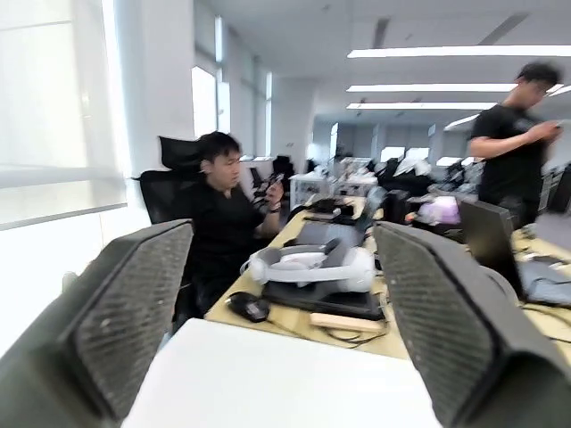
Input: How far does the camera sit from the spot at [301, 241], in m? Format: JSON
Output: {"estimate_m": 1.106}
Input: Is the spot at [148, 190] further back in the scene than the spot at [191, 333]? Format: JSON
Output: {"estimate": true}
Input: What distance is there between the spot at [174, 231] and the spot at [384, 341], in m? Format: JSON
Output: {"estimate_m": 0.537}
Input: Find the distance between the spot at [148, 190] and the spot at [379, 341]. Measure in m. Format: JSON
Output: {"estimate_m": 0.996}
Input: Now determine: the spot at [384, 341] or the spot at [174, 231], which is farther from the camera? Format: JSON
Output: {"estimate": "spot at [384, 341]"}
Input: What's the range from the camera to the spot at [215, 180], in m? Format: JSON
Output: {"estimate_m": 1.218}
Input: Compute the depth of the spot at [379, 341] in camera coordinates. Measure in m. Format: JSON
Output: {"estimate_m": 0.516}
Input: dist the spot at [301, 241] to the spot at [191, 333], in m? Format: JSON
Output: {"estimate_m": 0.650}
